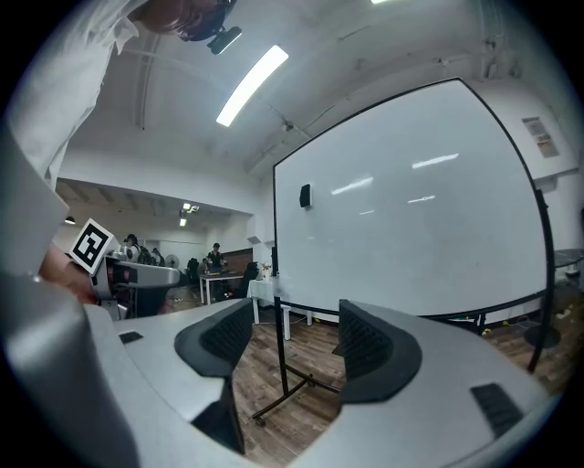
Now find how far point (226,112) is from point (273,322). Give it in centimetres. Number only.
323

Point (282,239) closer than point (266,342)? Answer yes or no.
yes

Point (313,319) to point (282,239), how far in centimetres? Number only.
195

At what distance from the camera does point (226,112) appear in centimetres? Number only.
134

What's the z-distance of point (313,319) from the camera in centimetres? Number only.
209

Which lies at the greater depth: point (328,134) or point (256,203)?
point (256,203)

distance camera point (273,322)
Give it in centimetres. Number only.
214

Please compute the straight-line distance between point (328,134) and point (266,342). Give it in centimetres. Number only.
221

